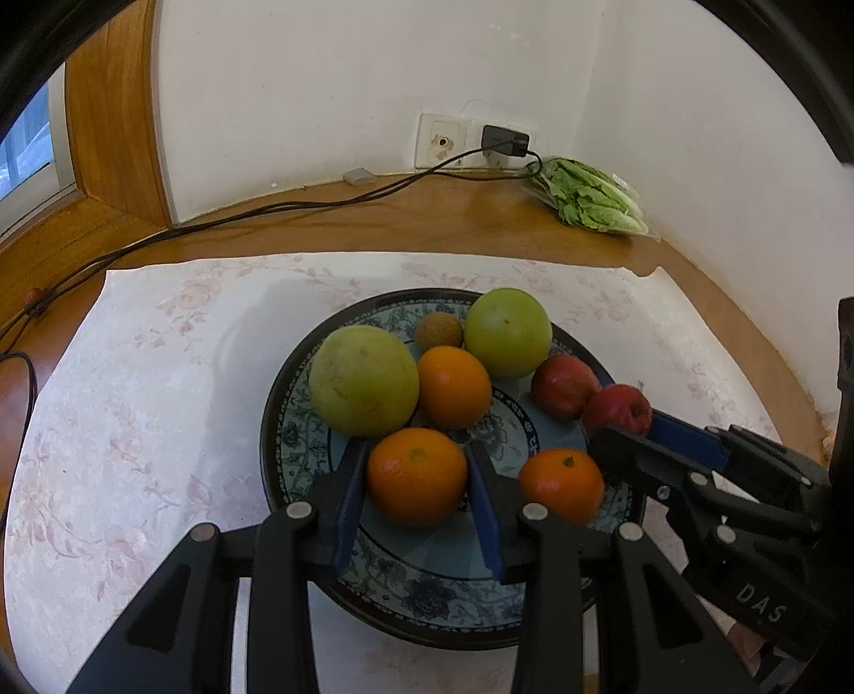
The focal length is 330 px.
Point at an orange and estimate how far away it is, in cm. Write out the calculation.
Location: (416, 468)
Endpoints: (366, 477), (466, 477)
Span in pixels = 466 - 366 = 100 px
Actual span ~ 3.2 cm
Distance from the camera = focal length * actual span / span in pixels = 330 * 3.2 / 100 = 10.6 cm
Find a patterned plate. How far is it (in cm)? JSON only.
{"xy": [425, 586], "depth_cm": 9.4}
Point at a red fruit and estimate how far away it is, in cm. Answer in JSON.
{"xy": [564, 384], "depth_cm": 13.5}
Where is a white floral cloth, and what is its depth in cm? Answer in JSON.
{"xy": [140, 447], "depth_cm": 11.3}
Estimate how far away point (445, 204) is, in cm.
34.5
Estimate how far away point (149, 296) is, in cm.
18.2
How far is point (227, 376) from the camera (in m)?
0.15
